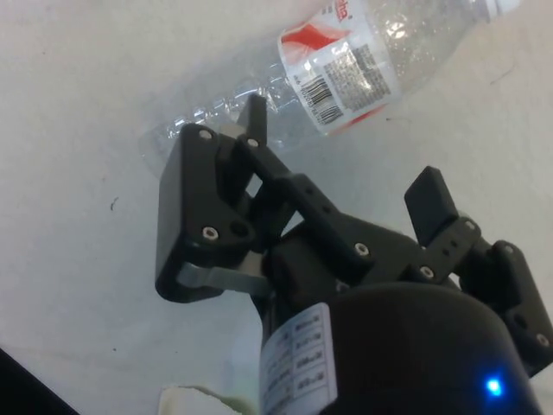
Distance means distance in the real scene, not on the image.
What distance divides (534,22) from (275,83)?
166 millimetres

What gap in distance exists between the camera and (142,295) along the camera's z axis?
507 millimetres

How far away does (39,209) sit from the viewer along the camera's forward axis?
43.5cm

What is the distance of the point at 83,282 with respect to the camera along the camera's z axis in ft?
1.63

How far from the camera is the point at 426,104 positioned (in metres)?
0.36

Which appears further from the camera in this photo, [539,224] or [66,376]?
[66,376]

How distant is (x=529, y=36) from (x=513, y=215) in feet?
0.49

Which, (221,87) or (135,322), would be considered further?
(135,322)

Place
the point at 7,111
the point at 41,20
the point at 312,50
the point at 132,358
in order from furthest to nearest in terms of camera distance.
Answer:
1. the point at 132,358
2. the point at 7,111
3. the point at 41,20
4. the point at 312,50

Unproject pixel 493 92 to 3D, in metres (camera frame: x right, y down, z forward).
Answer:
(0.143, -0.082, 0.350)

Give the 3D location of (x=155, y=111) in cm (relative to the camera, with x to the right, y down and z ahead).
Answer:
(-8.6, -7.3, 36.8)

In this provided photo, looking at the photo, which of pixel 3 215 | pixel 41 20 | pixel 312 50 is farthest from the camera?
pixel 3 215

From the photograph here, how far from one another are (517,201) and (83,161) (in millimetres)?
335

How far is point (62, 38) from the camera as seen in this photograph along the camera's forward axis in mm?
335

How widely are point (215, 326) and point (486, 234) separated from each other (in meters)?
0.27

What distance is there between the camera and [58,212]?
1.433 feet

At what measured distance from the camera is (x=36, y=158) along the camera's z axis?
0.40 metres

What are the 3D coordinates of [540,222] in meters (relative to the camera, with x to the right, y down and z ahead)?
(0.211, 0.005, 0.426)

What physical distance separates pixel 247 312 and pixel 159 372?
15.6 centimetres

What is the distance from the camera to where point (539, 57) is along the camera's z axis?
0.33 m

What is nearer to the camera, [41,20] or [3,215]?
[41,20]

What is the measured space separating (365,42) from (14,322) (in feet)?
1.52

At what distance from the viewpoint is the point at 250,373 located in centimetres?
58.7
